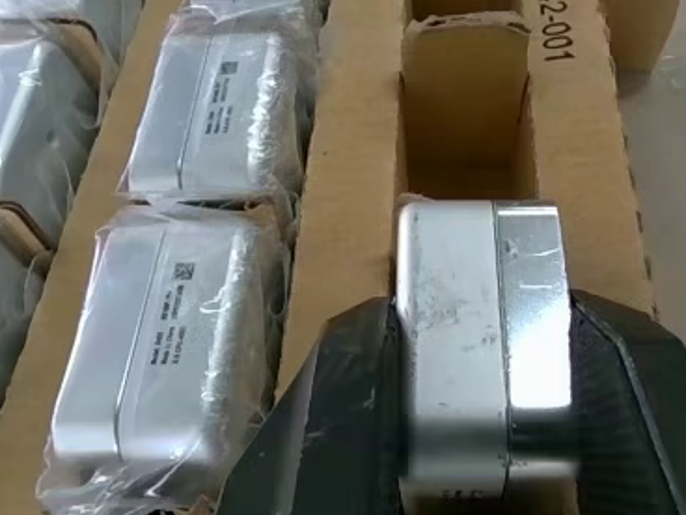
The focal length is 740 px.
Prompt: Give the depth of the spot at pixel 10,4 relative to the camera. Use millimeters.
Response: 159 mm.

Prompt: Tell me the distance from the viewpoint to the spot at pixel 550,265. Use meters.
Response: The spot at pixel 550,265 sits about 0.094 m away.

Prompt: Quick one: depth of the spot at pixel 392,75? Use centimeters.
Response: It's 15.2 cm away.

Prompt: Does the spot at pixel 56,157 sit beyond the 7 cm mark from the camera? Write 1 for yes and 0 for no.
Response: 1

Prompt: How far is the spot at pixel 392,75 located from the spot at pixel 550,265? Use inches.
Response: They're about 2.8 in apart.

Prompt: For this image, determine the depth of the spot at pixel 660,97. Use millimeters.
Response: Approximately 179 mm.

